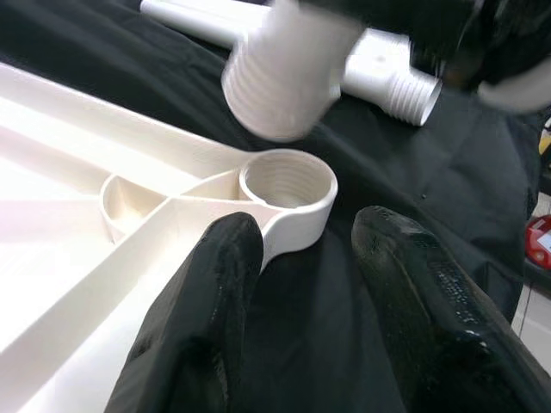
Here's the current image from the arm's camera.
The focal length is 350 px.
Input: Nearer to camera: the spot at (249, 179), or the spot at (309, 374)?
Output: The spot at (309, 374)
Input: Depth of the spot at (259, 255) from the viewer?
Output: 9.2 centimetres
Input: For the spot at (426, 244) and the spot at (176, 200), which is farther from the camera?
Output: The spot at (176, 200)
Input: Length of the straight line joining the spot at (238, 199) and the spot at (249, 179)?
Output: 1.5 centimetres
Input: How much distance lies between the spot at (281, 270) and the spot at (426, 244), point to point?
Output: 14.9 centimetres
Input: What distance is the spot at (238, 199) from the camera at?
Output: 20.5 centimetres
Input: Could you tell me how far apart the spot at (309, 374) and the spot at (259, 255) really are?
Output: 10.6 centimetres
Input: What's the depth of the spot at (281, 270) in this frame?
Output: 21.3 centimetres
